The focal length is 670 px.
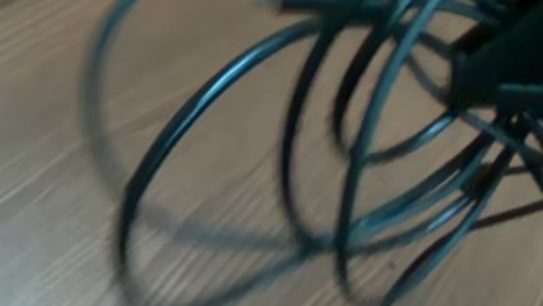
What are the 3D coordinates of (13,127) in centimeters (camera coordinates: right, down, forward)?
(-20.7, -2.0, 54.8)

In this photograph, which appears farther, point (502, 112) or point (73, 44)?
point (73, 44)

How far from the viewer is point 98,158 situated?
55.8 centimetres

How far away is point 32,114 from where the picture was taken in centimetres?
56.0

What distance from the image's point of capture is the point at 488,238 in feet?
2.161

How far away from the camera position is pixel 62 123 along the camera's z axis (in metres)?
0.566

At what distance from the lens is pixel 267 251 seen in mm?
563

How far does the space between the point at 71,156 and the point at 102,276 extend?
10.8 centimetres

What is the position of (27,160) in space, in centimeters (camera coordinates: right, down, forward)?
(-19.1, 0.6, 53.5)

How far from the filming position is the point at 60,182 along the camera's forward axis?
1.754 feet

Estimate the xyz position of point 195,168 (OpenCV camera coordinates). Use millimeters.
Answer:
(-66, 14, 587)

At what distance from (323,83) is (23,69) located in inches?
11.43

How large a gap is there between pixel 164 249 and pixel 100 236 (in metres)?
0.050

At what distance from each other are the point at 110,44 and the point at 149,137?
0.348ft

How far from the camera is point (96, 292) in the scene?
49.2 cm

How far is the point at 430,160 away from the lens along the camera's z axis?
69.3 cm

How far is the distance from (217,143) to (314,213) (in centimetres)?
10.8

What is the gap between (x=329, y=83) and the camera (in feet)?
2.321
